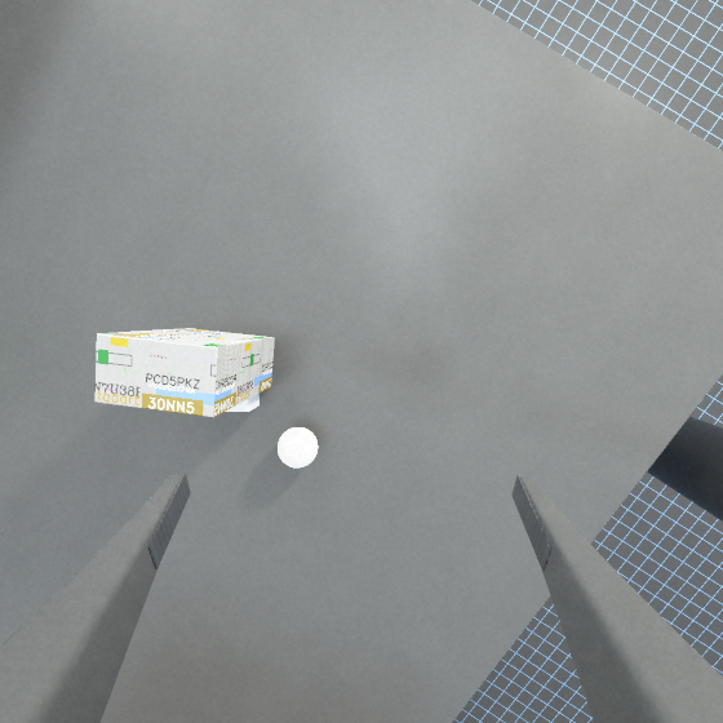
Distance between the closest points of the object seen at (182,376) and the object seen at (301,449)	2 inches
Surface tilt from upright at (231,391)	0 degrees
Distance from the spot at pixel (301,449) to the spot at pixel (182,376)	6 inches
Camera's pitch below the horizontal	82 degrees
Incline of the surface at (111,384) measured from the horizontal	0 degrees
